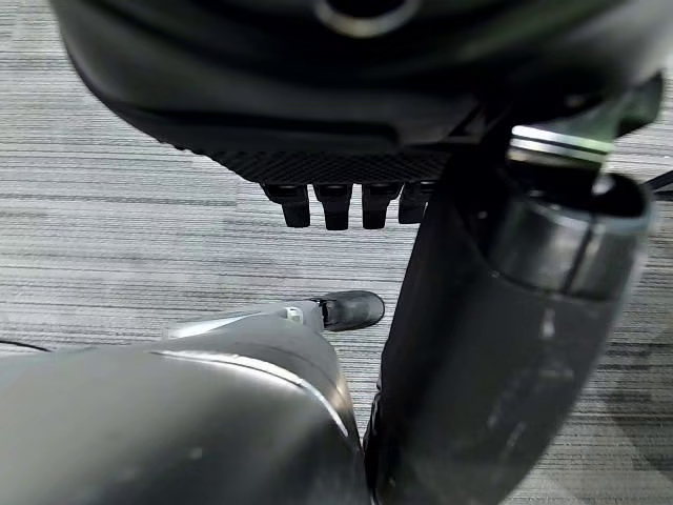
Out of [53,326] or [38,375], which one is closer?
[38,375]

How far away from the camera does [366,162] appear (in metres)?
0.075

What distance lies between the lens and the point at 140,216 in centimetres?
57.8

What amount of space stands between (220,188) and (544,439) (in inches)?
24.39

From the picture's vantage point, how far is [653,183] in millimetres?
533

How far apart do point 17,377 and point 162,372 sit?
0.098 feet

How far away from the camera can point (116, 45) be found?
45mm

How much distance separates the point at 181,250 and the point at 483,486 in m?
0.606

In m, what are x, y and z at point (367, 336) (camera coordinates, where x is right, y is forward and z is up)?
(0.028, 0.556, -0.126)

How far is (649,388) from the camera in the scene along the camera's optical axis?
21.24 inches

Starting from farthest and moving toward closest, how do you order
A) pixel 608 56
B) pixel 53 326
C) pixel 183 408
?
pixel 53 326 → pixel 183 408 → pixel 608 56

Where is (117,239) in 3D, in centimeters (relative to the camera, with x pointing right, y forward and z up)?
(-41.8, 57.2, 4.4)

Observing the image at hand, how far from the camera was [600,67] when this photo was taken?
0.138ft

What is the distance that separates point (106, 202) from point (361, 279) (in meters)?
0.481

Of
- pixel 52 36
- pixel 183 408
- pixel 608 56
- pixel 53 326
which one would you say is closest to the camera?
pixel 608 56

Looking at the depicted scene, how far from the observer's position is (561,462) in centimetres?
52.7

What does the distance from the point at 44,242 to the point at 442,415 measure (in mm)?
761

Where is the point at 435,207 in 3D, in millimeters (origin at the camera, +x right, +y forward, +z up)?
(16, 61, 11)

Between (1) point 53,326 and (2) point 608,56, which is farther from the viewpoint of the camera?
(1) point 53,326

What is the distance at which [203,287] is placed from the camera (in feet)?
1.843

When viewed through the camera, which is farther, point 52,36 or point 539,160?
point 52,36

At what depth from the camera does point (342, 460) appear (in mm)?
87

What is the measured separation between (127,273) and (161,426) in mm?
614
